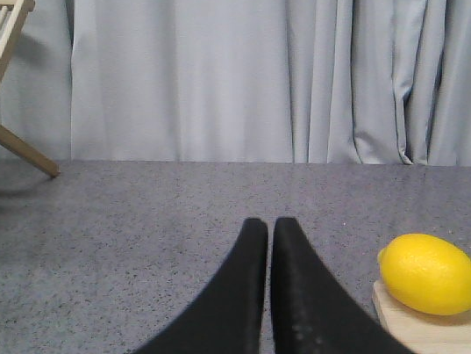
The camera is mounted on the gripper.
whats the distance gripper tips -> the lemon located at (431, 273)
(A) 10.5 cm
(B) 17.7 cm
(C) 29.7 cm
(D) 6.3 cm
(C) 29.7 cm
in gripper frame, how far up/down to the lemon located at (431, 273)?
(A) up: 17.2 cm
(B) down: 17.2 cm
(B) down: 17.2 cm
